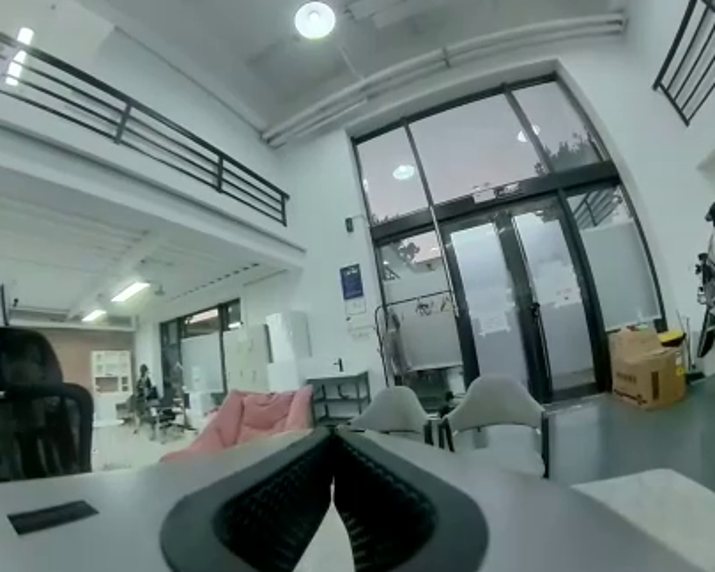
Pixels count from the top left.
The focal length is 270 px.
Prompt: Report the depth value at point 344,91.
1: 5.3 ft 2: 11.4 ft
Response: 2

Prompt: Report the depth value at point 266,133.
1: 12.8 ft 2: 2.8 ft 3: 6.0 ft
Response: 1

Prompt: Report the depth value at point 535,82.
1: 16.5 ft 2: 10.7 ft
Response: 2

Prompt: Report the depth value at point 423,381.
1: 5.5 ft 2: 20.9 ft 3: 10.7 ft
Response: 3

